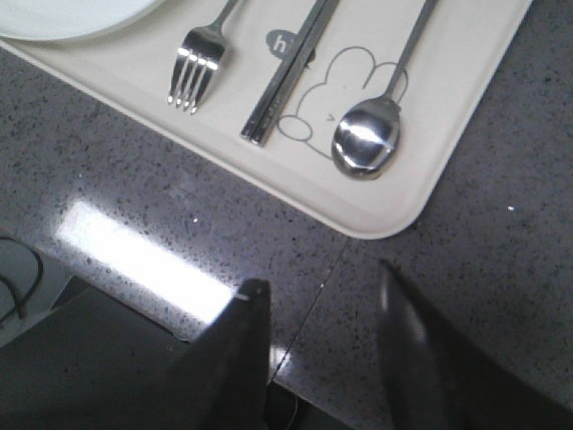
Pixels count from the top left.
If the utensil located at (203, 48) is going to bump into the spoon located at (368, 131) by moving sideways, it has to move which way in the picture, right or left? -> right
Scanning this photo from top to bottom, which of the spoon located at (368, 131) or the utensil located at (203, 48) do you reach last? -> the spoon
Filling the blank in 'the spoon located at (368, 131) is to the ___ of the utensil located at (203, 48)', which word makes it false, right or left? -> left
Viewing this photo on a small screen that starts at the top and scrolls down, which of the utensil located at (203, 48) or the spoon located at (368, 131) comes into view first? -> the utensil
